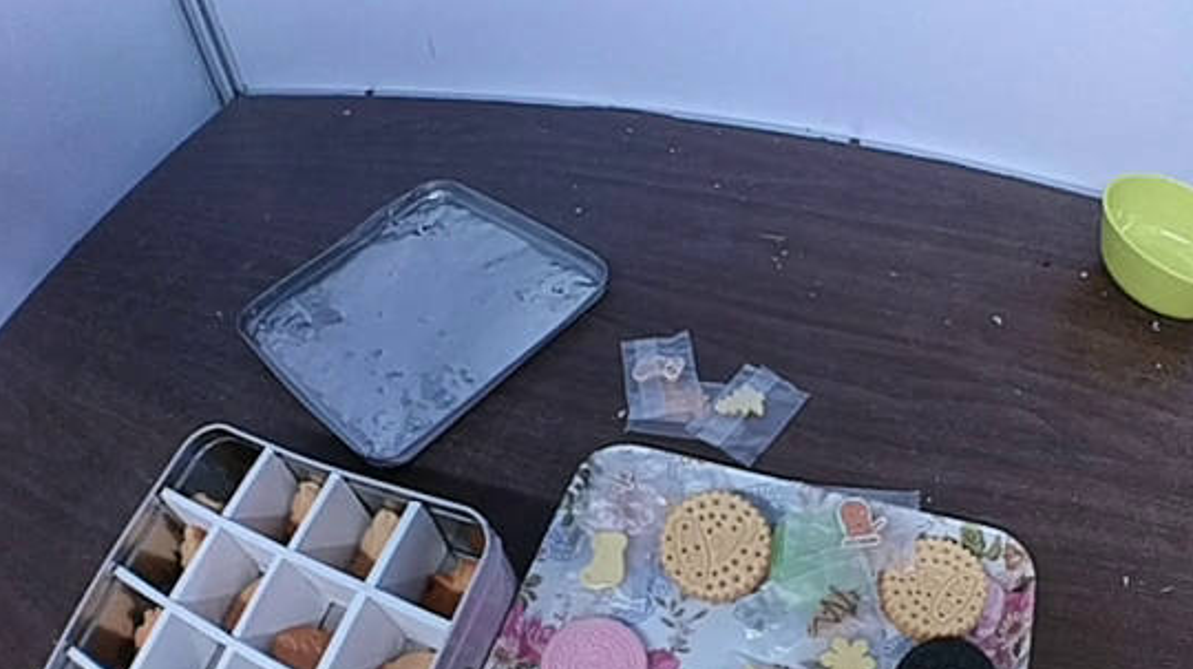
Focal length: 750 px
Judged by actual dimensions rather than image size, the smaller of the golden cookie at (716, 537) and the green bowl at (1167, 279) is the golden cookie.
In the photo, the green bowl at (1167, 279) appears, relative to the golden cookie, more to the right.
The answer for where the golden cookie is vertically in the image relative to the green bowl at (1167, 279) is down.
